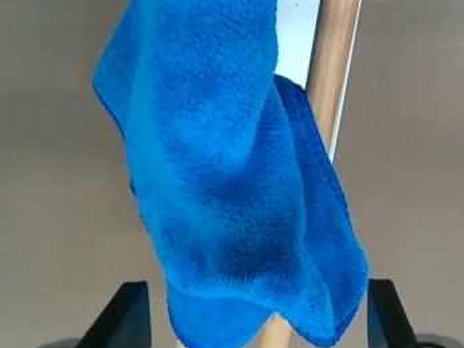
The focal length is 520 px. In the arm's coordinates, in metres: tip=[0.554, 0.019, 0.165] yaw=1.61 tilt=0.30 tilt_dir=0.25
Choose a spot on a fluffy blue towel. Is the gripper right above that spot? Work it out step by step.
Fluffy blue towel: at (238, 192)
Where the gripper would land: (258, 255)
Gap right in the picture ≈ -0.005 m
Gap up in the picture ≈ 0.023 m
Picture right, in the arm's axes = (cos(yaw), sin(yaw)) = (cos(1.61), sin(1.61)) = (-0.039, 0.999)
Picture up, in the arm's axes = (-sin(yaw), cos(yaw)) = (-0.999, -0.039)
Move = gap right × picture right + gap up × picture up = -0.005 × (-0.039, 0.999) + 0.023 × (-0.999, -0.039) = (-0.023, -0.006) m
Goal = tip + move = (0.554, 0.019) + (-0.023, -0.006) = (0.531, 0.013) m
Distance to move = √((-0.023)² + (-0.006)²) = 0.024 m
Lined up (within 0.02 m)? 0.024 ≥ 0.02, so no
